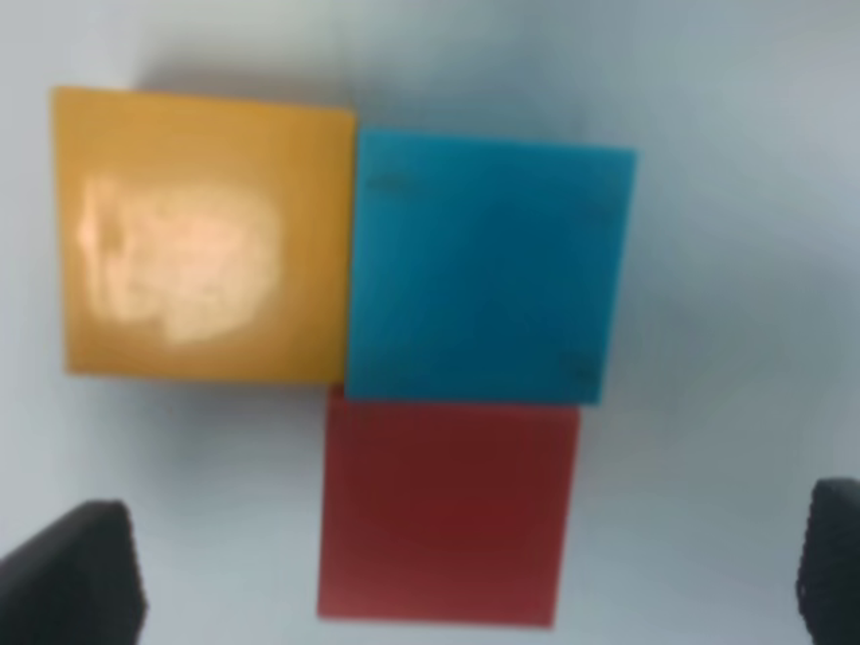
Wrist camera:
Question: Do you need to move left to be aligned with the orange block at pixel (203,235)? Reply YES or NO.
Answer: YES.

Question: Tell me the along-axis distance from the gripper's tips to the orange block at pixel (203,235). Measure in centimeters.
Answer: ~1.8 cm.

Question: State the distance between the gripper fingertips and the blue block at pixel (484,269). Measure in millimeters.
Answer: ~40 mm.

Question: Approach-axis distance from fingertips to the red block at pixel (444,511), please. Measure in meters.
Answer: ~0.015 m.

